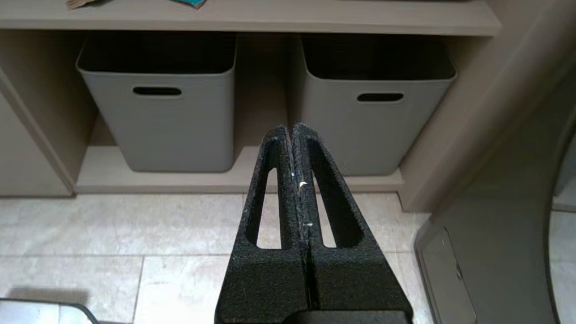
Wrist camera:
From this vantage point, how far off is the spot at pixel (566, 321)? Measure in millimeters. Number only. 413
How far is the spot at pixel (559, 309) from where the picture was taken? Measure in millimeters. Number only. 420
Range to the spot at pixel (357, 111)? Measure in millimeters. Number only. 632
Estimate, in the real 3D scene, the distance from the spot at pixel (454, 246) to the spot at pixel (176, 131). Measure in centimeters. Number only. 52.3
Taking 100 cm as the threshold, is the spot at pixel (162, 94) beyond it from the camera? No
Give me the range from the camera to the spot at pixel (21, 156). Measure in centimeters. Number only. 62.9
